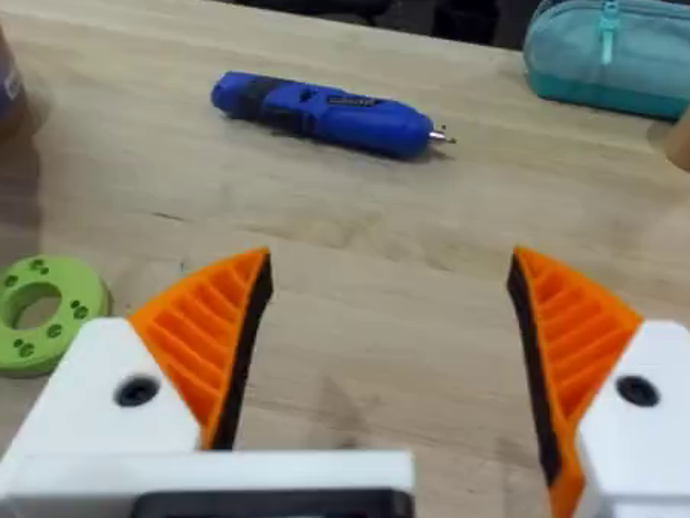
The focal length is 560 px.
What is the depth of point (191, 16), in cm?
48.7
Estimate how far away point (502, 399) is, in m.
0.325
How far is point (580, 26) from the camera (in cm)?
42.9
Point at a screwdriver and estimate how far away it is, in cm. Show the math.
Pixel: (371, 124)
Edges: (214, 87), (452, 143)
Size in the image = √((452 − 214)² + (143 − 87)²) = 244 px
Real size ≈ 18.4 cm
Depth = focal length × real size ÷ size in the image = 560 × 18.4 ÷ 244 = 42.2 cm
